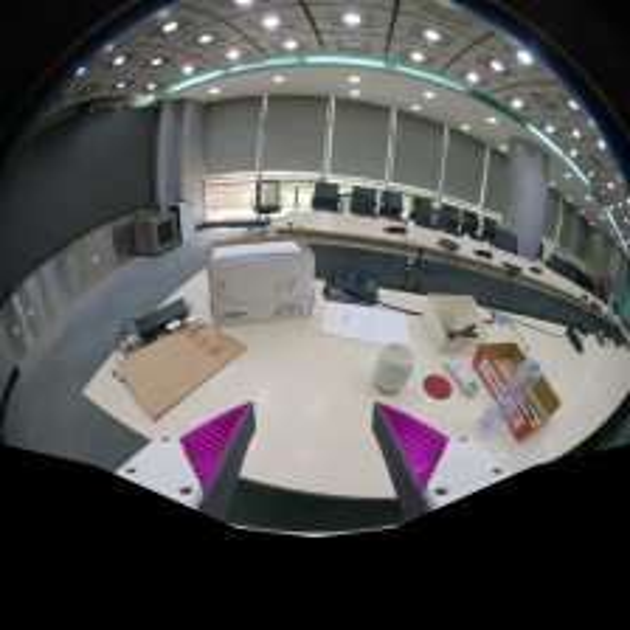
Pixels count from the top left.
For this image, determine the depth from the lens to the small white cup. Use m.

roughly 0.525 m

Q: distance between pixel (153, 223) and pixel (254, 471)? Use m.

roughly 3.851 m

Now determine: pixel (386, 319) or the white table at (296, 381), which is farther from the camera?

pixel (386, 319)

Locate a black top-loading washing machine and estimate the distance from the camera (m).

This photo doesn't show any black top-loading washing machine.

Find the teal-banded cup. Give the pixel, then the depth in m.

I can't find the teal-banded cup in this picture.

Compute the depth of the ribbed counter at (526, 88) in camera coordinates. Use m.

I can't find the ribbed counter in this picture.

